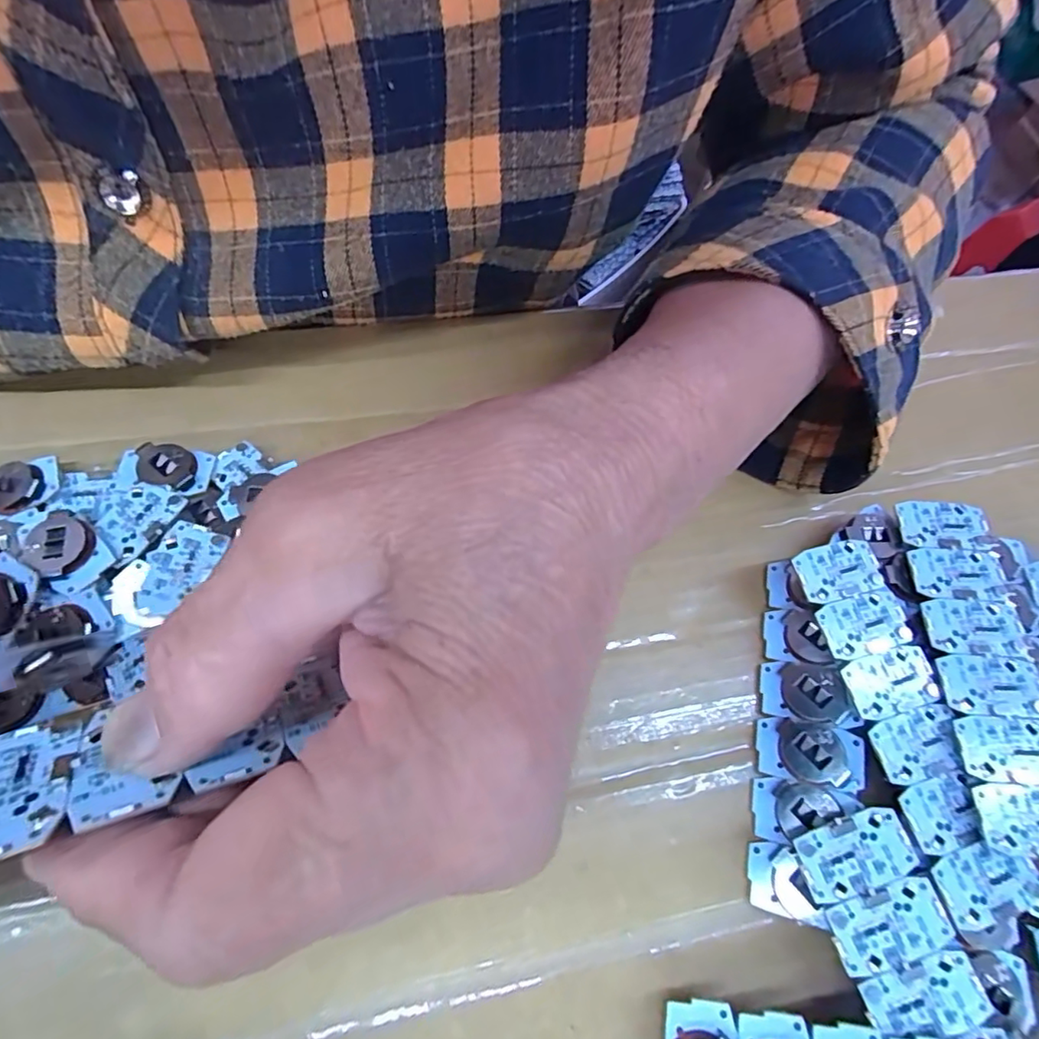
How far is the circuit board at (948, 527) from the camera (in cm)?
19.2
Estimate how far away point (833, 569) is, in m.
0.18
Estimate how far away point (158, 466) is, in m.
0.18
